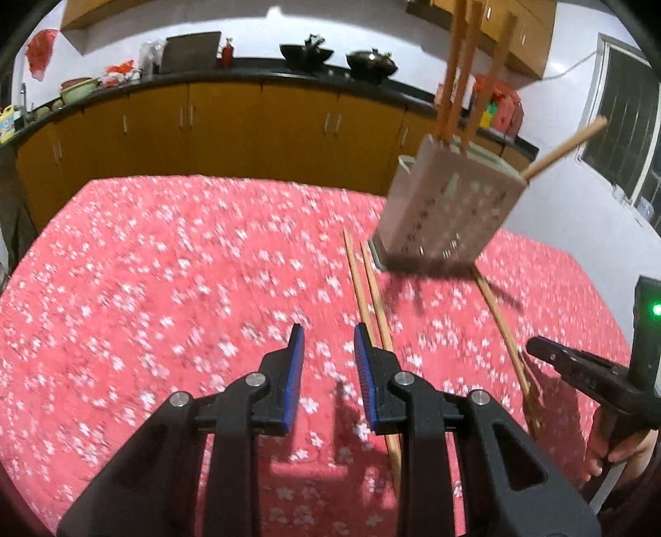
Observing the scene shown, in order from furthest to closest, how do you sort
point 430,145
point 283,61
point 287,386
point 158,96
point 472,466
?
point 283,61 > point 158,96 > point 430,145 > point 287,386 > point 472,466

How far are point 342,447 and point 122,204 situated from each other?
36.7 centimetres

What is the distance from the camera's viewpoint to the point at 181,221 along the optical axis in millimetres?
249

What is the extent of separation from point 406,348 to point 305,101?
123.4 centimetres

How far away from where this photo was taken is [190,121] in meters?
0.984

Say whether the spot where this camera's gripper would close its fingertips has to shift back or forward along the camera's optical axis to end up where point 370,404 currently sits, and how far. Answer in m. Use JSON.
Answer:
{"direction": "back", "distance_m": 0.059}

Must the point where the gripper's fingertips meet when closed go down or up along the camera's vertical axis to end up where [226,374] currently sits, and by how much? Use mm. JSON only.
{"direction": "down", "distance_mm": 36}

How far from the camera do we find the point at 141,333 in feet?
0.495

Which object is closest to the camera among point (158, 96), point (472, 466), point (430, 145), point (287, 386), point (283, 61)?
point (472, 466)

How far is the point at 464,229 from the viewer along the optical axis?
231 millimetres

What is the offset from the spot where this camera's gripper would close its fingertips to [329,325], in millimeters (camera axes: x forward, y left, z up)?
(69, 0, -10)

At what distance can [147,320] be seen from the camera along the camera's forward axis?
0.160 metres

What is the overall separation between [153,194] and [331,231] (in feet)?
0.818

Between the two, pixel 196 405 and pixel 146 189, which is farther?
pixel 146 189

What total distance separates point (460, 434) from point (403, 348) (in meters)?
0.137

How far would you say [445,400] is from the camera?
0.238 feet

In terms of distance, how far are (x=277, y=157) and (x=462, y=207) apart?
122.6 cm

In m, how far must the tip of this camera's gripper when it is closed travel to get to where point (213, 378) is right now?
0.088

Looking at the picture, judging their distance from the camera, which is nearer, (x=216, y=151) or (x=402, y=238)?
(x=402, y=238)

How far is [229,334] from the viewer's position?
17.4cm

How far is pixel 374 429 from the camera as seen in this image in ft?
0.217

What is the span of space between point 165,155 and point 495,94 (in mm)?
2287

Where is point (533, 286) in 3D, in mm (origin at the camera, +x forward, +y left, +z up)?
(320, -336, -27)

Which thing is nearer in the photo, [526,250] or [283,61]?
[526,250]

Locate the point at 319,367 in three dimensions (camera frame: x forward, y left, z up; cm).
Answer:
(17.2, 0.7, -7.0)

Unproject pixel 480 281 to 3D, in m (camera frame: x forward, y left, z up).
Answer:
(0.284, -0.193, -0.015)

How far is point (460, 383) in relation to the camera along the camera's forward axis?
0.586 feet
